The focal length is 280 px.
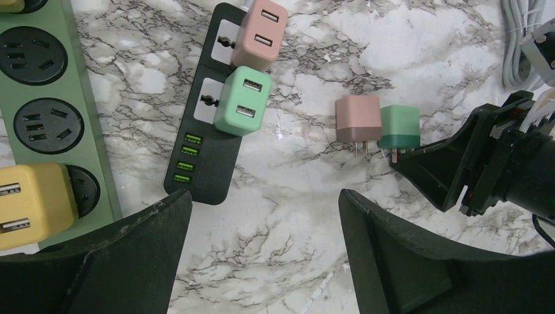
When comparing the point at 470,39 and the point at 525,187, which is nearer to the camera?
the point at 525,187

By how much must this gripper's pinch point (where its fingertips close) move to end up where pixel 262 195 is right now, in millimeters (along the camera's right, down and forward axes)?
(-9, 14, 120)

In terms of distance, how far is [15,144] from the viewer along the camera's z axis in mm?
176

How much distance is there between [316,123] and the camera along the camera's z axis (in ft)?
0.95

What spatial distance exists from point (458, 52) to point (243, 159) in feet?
1.06

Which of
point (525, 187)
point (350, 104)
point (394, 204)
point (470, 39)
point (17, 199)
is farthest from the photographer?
point (470, 39)

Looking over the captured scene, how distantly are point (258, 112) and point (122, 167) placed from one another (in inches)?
4.86

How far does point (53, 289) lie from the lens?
56mm

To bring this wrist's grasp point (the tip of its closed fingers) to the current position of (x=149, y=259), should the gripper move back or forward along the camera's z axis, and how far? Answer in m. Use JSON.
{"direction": "back", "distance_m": 0.051}

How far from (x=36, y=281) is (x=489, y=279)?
0.08m

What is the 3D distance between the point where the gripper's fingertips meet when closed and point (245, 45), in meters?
0.10

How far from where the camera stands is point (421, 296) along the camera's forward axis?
6.8 cm

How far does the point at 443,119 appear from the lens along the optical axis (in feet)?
1.18

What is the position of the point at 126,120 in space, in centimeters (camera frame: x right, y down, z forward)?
(-12.3, -3.2, 22.5)

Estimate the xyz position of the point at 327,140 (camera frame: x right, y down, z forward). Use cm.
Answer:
(4.9, -2.1, 29.5)

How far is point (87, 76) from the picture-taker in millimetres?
210

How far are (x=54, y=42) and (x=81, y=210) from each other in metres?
0.11

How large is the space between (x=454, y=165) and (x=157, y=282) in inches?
9.83

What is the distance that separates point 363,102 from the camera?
0.28 metres

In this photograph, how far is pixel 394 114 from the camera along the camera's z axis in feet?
0.97

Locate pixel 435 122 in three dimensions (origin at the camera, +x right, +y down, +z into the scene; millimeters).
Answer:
(196, -48, 355)

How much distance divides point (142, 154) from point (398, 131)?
9.76 inches

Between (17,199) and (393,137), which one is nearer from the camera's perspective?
(17,199)

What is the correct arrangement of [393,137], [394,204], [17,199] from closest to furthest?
[17,199]
[393,137]
[394,204]

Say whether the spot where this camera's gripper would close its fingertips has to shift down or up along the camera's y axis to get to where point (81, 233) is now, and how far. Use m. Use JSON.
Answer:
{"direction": "down", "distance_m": 0.031}

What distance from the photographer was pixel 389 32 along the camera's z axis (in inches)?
12.82
